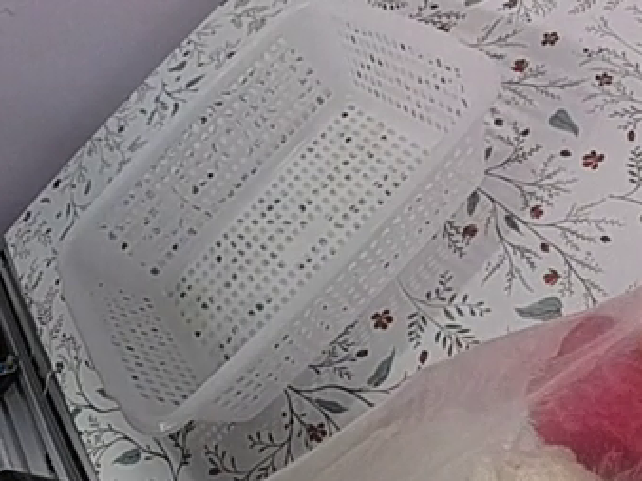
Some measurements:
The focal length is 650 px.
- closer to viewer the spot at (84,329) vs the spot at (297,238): the spot at (84,329)
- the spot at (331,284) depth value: 40 centimetres
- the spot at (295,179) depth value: 61 centimetres
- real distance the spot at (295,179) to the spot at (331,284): 22 centimetres
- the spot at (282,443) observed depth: 47 centimetres
